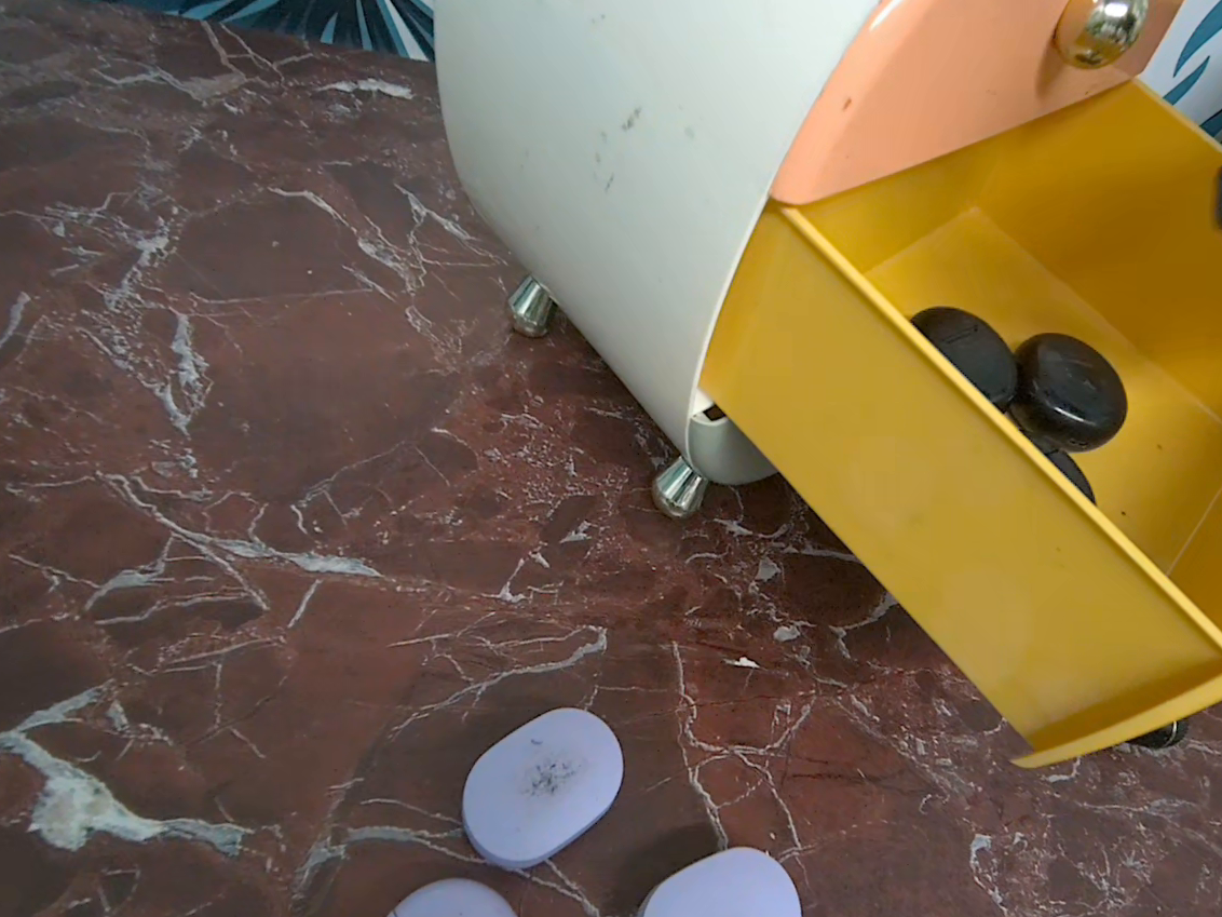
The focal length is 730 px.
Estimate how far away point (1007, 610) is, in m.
0.206
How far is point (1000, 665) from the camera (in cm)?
21.9
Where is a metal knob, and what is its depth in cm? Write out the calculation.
Pixel: (1102, 18)
Edges: (1070, 0), (1138, 39)
Size in the image = sqrt((1138 - 1070)^2 + (39 - 0)^2) = 78 px
Physical size: about 2.3 cm
Depth = focal length * physical size / size in the image = 730 * 2.3 / 78 = 21.5 cm
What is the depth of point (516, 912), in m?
0.257
